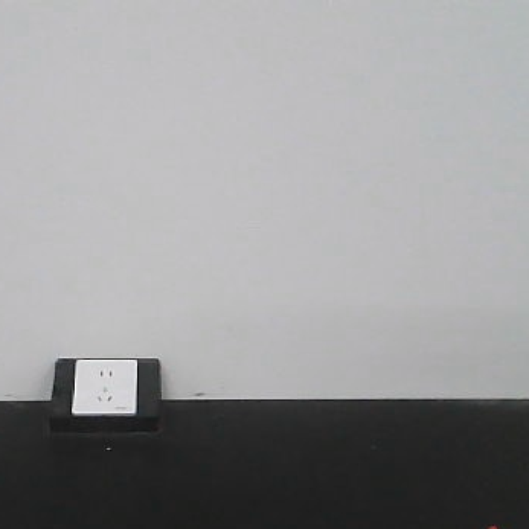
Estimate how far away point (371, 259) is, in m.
1.01
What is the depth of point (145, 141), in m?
0.94
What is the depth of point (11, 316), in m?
1.04
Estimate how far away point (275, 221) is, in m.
0.98
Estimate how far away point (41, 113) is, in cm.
92.4
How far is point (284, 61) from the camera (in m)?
0.91
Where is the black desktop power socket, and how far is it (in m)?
(89, 394), 1.016 m
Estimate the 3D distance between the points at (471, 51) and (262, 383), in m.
0.50
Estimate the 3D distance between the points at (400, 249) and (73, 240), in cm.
43.7
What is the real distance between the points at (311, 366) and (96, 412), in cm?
31.5
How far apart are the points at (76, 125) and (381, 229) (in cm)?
41.7
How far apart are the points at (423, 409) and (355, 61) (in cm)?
49.0
